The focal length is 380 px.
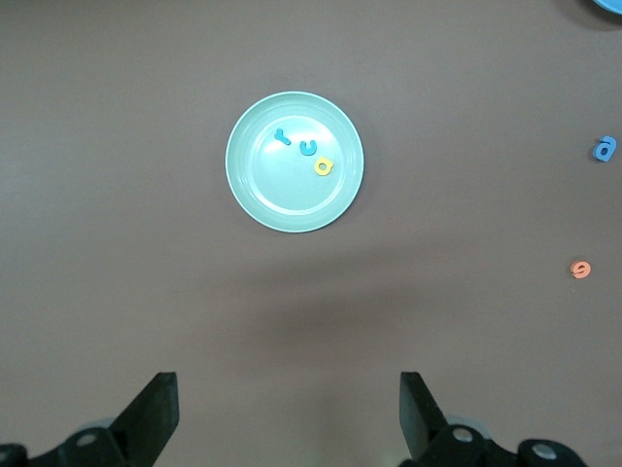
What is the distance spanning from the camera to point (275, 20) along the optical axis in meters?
0.528

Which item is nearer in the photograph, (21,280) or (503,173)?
(503,173)

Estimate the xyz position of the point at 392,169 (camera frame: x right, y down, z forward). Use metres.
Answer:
(0.116, -0.101, 0.557)

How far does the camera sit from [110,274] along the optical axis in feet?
1.965

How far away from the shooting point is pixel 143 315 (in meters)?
0.609

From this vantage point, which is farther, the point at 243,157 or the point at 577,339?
the point at 577,339

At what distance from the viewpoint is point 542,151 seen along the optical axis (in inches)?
21.50

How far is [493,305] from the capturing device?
0.588 meters

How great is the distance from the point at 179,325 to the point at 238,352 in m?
0.106

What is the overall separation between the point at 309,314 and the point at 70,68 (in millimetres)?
512

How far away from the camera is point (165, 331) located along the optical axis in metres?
0.612

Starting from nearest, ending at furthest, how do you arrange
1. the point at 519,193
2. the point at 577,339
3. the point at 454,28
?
the point at 454,28 → the point at 519,193 → the point at 577,339

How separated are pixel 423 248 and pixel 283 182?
23.5 cm

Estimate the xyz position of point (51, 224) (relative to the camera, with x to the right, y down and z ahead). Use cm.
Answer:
(-41.4, -2.1, 58.7)

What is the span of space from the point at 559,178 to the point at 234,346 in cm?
56.2

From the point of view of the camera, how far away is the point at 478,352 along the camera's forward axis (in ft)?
1.975

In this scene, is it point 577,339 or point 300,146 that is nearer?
point 300,146

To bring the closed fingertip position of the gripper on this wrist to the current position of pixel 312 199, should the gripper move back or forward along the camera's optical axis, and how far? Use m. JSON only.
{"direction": "forward", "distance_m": 0.397}

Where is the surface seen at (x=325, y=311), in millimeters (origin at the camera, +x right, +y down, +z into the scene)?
(18, 117, 598)

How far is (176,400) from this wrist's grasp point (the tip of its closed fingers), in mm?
48

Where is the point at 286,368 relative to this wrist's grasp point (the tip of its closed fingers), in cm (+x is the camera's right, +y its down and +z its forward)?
(-3.5, 15.1, 45.2)

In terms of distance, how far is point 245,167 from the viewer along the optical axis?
1.809 feet

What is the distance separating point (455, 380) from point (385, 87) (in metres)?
0.473

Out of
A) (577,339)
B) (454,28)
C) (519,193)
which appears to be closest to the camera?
(454,28)

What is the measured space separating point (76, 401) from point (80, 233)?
0.293 meters

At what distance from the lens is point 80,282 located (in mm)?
603

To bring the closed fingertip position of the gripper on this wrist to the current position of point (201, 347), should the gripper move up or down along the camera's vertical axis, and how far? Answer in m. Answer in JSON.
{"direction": "down", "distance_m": 0.118}
